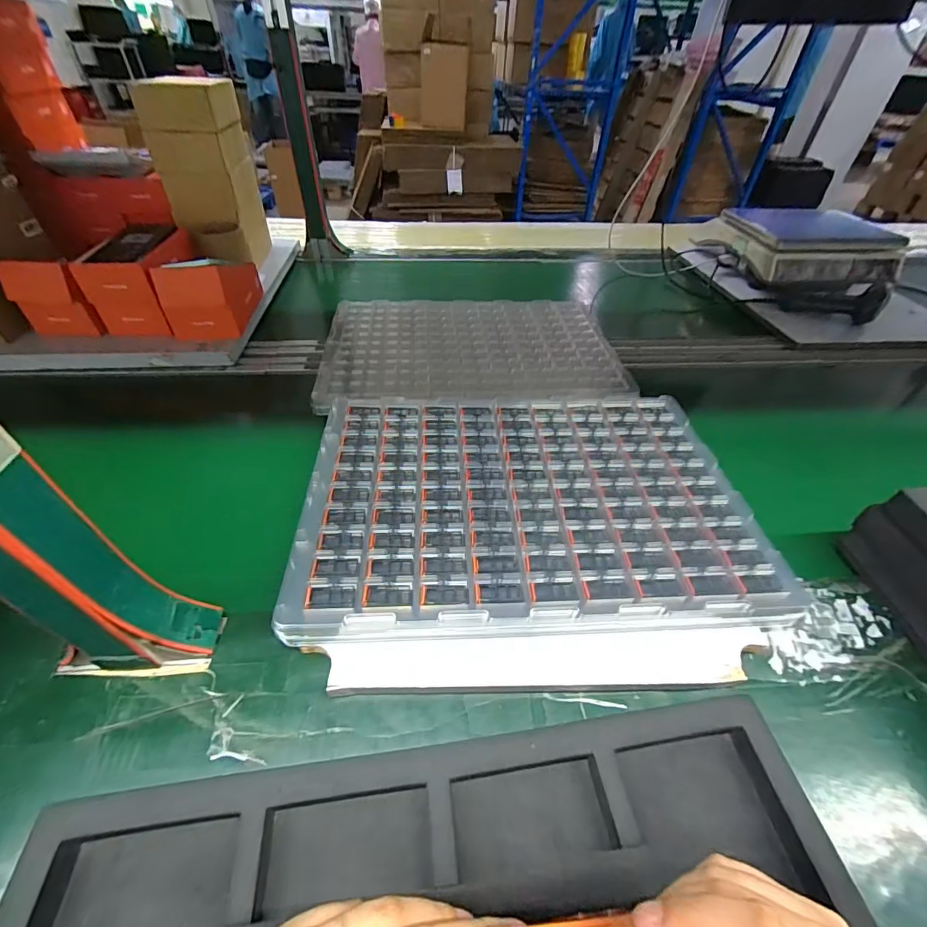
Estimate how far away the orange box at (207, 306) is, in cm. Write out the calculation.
Opposite edges: (156, 294), (263, 294)
Physical size ~ 17.8 cm
Apparent size = 263 - 156 = 107 px
Focal length ~ 420 px
Depth = focal length * physical size / apparent size = 420 * 17.8 / 107 = 69.9 cm
